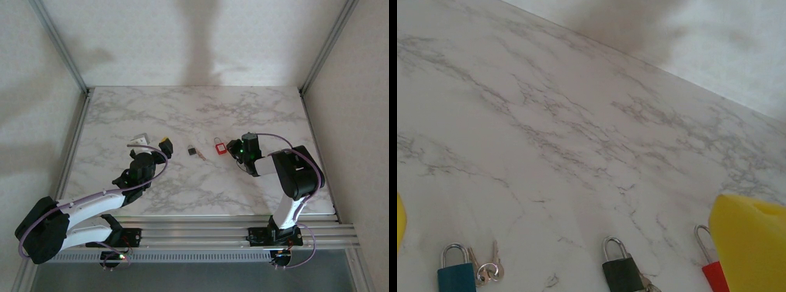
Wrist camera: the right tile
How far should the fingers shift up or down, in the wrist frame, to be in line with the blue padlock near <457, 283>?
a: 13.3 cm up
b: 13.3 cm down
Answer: b
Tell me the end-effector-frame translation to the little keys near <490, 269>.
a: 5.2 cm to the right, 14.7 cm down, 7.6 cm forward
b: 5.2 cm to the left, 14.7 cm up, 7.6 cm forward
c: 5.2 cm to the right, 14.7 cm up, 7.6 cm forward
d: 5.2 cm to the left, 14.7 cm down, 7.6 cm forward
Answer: d
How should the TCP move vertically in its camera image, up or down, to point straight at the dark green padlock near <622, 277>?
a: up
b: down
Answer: b
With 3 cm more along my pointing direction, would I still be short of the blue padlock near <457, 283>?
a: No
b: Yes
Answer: b
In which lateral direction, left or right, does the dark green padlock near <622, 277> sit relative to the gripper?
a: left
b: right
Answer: b
